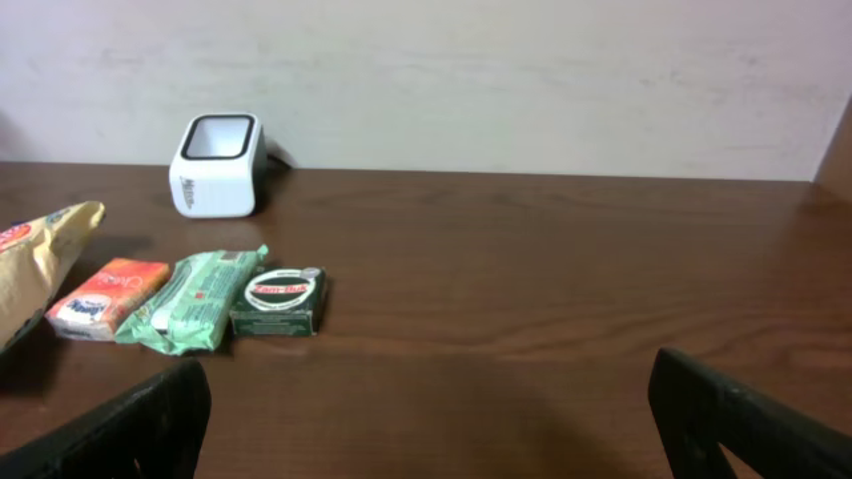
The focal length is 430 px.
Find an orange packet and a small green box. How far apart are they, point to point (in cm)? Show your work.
Orange packet: at (87, 314), depth ~ 31.0 cm
Small green box: at (276, 308), depth ~ 32.4 cm
Offset across the image ~ 13.3 cm
Depth offset = 32.4 - 31.0 = 1.4 cm
Distance = sqrt(offset across the image**2 + depth offset**2) = sqrt(13.3**2 + 1.4**2) = 13.4 cm
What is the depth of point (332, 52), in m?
0.536
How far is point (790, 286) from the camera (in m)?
0.396
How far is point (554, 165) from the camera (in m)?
0.608
